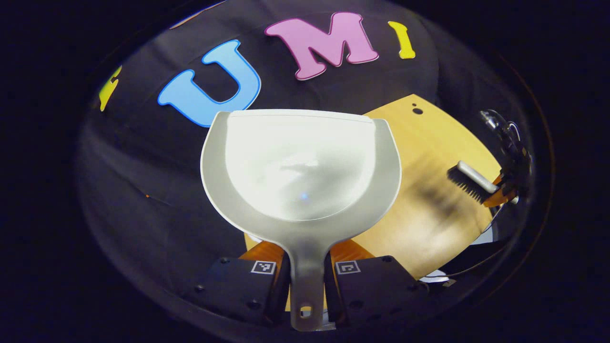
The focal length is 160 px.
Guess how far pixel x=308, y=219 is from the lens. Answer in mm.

140 millimeters

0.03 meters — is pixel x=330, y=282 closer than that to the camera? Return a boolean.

false

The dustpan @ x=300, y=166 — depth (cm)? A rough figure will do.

15 centimeters

